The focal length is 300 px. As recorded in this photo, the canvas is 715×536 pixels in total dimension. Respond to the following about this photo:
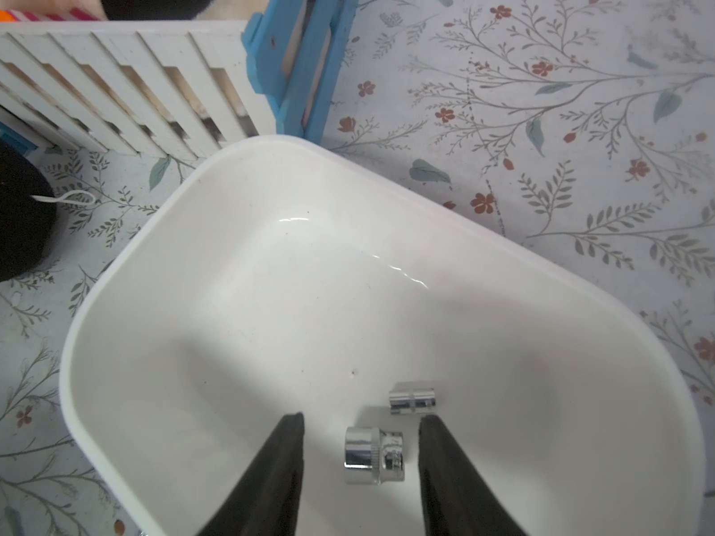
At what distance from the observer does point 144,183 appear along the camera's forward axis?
0.857ft

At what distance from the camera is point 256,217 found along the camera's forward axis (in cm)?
21.1

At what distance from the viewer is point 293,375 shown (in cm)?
18.8

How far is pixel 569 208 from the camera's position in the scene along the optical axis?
8.03 inches

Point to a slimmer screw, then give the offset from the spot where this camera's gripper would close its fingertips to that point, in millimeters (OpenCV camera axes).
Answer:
(413,398), offset (31, 20, 75)

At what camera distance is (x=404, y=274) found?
198 mm

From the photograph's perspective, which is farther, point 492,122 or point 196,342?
point 492,122

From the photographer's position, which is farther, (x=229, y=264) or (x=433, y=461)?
(x=229, y=264)

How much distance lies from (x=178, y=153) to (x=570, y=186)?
1.028 ft

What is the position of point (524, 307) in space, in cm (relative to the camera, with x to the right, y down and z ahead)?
(8.6, 1.9, 15.5)

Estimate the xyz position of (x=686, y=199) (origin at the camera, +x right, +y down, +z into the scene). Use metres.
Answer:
(0.217, -0.042, 0.196)

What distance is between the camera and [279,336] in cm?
19.7

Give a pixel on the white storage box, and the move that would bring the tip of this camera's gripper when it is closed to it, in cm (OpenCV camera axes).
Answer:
(73,371), offset (-13.3, -0.4, 4.4)

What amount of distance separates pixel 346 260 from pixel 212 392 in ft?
0.38

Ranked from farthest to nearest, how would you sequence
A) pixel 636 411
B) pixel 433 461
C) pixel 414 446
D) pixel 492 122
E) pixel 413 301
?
1. pixel 492 122
2. pixel 413 301
3. pixel 414 446
4. pixel 636 411
5. pixel 433 461

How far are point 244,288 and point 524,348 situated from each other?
0.18 metres

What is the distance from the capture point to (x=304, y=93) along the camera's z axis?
0.21 meters

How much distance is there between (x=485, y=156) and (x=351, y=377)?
178mm

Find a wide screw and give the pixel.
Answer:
(375, 456)

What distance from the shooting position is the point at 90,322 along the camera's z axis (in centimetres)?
15.0
